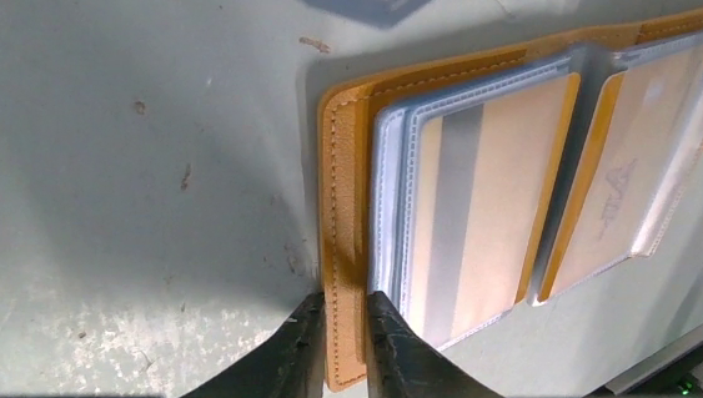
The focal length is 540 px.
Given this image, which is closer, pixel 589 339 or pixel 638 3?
pixel 638 3

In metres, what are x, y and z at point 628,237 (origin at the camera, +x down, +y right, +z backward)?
(0.015, 0.107, -0.206)

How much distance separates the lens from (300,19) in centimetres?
10.6

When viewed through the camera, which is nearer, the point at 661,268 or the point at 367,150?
the point at 367,150

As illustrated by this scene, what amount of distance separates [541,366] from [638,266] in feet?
0.226

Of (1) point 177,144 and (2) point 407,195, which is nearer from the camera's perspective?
(1) point 177,144

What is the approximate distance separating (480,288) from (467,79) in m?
0.070

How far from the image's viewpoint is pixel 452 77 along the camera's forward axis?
0.424ft

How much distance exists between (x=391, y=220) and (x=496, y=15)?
0.181ft

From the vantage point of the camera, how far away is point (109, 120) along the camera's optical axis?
95mm

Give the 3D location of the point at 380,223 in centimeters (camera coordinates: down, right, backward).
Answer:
(0.6, 0.7, -13.3)

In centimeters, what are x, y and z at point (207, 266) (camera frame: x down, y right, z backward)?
(1.6, -3.3, -12.3)

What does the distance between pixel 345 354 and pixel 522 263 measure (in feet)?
0.215

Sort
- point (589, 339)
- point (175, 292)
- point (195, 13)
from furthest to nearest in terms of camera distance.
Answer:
1. point (589, 339)
2. point (175, 292)
3. point (195, 13)

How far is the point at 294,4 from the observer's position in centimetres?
10.3

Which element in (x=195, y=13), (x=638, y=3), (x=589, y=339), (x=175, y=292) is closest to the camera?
(x=195, y=13)

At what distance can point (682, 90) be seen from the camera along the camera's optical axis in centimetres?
17.1

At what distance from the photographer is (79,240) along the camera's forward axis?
0.103m

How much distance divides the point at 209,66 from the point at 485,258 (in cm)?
10.1

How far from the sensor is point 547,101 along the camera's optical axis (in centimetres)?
14.2

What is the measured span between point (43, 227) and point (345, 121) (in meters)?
0.064

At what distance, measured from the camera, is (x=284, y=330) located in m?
0.110

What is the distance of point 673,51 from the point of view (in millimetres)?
157
